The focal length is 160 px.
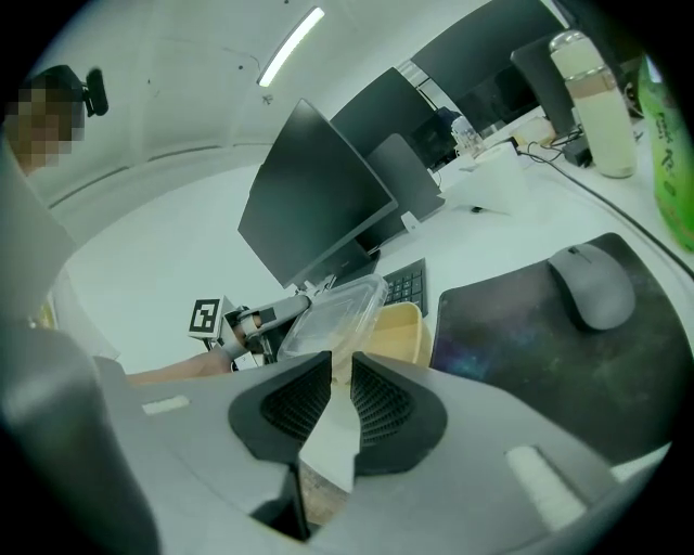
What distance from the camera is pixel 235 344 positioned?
0.179 m

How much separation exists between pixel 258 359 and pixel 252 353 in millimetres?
13

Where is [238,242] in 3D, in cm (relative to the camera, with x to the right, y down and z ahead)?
(-123.4, -37.1, 165.2)

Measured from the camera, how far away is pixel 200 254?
1.337 metres

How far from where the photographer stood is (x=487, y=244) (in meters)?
0.211

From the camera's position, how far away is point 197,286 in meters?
1.234

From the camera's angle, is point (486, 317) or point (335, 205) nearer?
point (486, 317)

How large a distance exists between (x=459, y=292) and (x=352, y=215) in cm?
25.8

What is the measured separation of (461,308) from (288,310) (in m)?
0.232

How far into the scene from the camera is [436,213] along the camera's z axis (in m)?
0.430

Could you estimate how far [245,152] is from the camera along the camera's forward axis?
2.257 m

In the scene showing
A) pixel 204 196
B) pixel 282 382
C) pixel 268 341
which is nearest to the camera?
pixel 282 382

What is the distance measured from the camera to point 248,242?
582mm

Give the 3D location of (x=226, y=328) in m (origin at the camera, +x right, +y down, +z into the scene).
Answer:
(-0.159, 0.072, 0.183)

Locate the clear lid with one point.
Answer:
[331, 315]

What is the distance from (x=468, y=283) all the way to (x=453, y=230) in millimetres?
168

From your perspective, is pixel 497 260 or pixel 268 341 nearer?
pixel 497 260

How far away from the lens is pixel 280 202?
409mm
